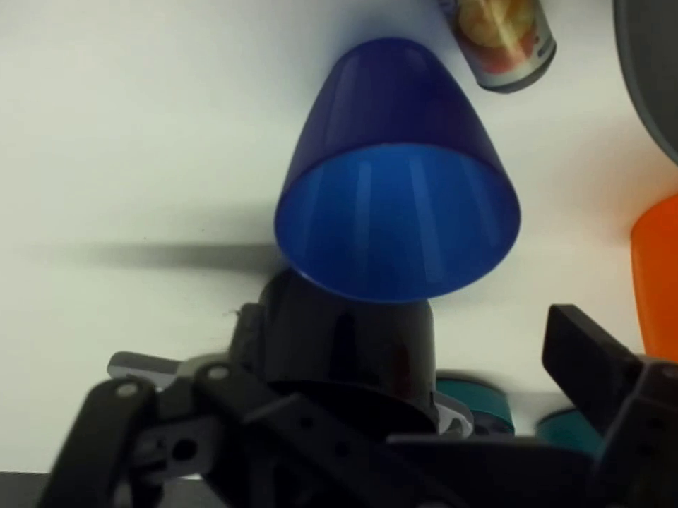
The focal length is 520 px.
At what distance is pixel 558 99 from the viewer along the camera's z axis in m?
0.22

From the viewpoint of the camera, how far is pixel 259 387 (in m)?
0.11

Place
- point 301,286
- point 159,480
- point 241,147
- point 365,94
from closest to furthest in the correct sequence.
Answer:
point 159,480, point 365,94, point 241,147, point 301,286

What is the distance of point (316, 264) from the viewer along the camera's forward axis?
18.8cm

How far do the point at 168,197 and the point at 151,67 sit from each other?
7.8 cm

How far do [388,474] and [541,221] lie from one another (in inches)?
8.97

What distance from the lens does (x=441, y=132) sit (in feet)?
0.47

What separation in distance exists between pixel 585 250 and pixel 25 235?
32.2 cm

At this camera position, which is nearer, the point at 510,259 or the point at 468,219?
the point at 468,219

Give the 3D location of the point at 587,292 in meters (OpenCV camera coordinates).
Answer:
(0.150, 0.023, 0.326)

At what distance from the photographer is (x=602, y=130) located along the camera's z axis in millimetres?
232

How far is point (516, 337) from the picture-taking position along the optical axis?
0.37m

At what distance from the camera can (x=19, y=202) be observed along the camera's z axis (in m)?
0.28

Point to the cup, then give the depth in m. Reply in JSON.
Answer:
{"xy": [396, 98], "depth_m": 0.156}

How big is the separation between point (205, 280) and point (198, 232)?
4.9cm

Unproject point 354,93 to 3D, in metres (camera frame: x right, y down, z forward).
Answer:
(0.005, -0.052, 0.167)

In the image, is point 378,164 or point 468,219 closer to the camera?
point 468,219

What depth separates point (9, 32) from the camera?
19.8 centimetres
